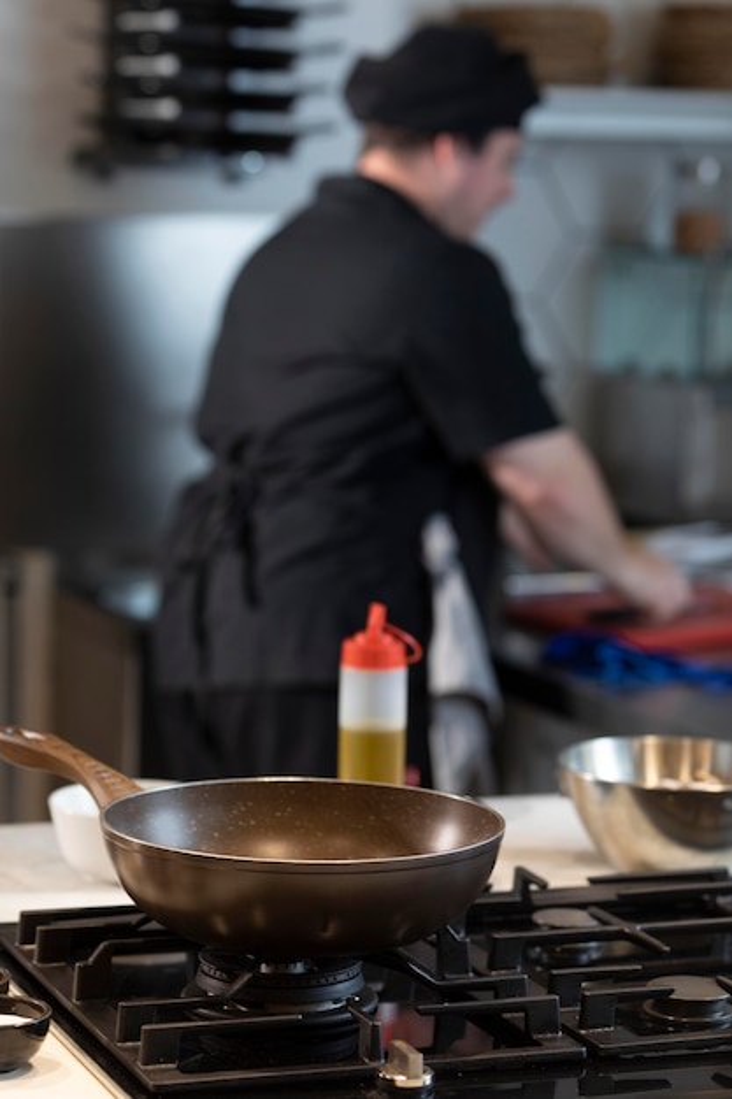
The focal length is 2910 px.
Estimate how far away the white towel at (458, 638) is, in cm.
384.2
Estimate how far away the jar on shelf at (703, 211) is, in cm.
531.2
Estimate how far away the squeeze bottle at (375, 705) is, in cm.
211.6
